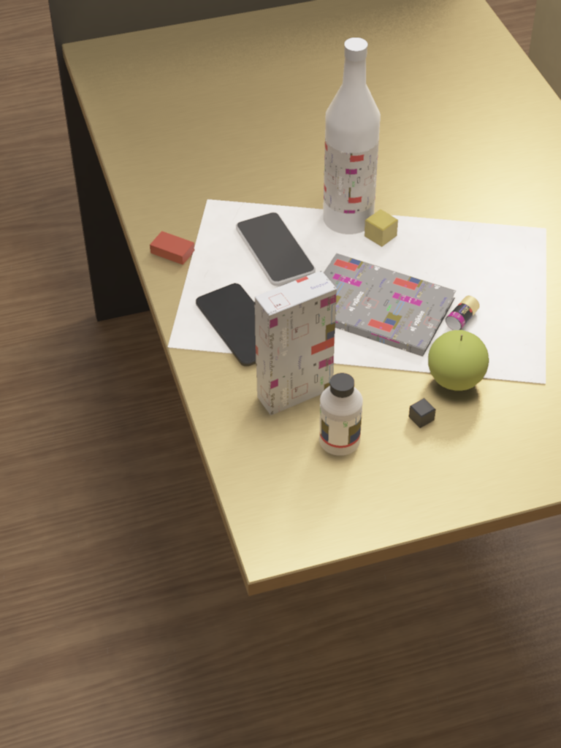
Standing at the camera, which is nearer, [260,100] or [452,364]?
[452,364]

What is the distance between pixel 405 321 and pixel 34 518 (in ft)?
3.127

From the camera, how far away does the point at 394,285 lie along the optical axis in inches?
73.35

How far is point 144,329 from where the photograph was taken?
278.0cm

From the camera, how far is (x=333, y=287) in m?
1.620

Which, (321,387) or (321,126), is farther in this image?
(321,126)

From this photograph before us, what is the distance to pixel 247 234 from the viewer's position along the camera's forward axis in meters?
1.949

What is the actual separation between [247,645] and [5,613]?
0.428 meters

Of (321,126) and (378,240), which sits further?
(321,126)

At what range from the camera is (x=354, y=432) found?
1.654 meters

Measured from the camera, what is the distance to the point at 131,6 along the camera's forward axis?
2.289m

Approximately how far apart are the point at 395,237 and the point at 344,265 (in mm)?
109

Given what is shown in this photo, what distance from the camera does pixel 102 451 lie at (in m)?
2.558

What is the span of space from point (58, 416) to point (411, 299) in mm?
1009

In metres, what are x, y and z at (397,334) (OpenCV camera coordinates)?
(0.158, -0.053, 1.798)

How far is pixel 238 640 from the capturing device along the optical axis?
2.275 metres

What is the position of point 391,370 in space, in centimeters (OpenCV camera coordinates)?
(14.8, -0.4, 177.7)
